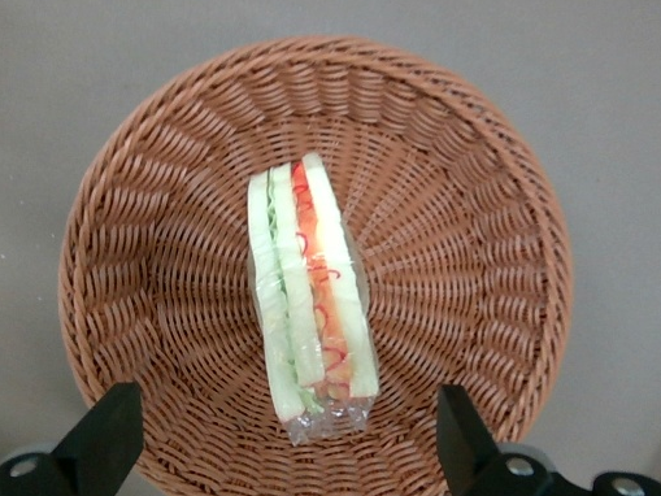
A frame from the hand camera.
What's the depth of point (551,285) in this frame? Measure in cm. 28 cm
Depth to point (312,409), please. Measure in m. 0.22 m
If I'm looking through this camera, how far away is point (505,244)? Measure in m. 0.31 m
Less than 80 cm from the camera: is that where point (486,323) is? yes
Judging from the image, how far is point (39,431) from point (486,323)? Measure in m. 0.31 m
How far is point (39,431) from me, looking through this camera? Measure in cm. 35 cm
